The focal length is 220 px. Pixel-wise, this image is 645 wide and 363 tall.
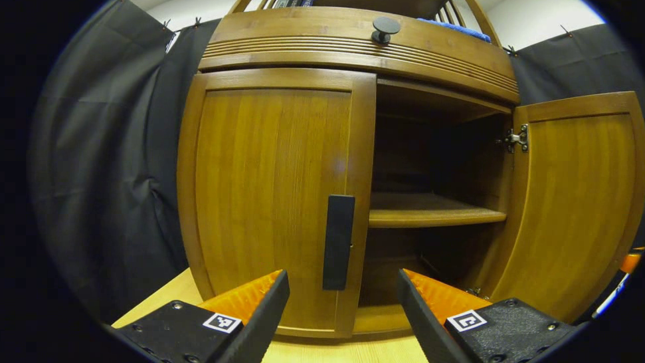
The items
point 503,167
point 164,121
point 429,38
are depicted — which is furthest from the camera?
point 164,121

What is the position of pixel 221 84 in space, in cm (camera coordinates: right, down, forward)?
(-14.9, -15.4, 25.0)

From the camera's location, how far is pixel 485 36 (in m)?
0.24

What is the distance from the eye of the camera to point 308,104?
25.7 cm

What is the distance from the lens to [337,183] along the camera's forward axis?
27.1cm

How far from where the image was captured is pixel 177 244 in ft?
2.79

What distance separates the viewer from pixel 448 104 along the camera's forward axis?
311mm

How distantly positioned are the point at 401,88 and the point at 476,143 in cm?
25.4

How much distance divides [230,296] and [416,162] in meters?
0.64

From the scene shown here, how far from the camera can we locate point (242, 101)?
10.09 inches

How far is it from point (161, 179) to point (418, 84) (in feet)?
3.45

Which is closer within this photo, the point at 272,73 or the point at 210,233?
the point at 272,73

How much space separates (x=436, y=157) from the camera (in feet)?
1.90

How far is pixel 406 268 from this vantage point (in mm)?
607

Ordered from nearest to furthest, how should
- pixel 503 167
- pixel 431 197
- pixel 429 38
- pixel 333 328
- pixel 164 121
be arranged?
1. pixel 429 38
2. pixel 503 167
3. pixel 333 328
4. pixel 431 197
5. pixel 164 121

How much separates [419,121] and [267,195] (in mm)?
532

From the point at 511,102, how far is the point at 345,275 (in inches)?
16.55

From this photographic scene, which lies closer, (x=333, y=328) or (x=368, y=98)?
(x=368, y=98)

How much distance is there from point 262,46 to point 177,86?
861 millimetres

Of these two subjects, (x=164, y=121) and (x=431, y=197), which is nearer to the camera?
(x=431, y=197)

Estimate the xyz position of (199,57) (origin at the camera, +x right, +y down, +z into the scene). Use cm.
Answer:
(-63.6, -67.6, 75.2)

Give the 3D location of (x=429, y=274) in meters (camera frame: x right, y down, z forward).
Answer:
(0.324, 0.337, 0.546)

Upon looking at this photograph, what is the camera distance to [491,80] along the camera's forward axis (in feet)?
0.77
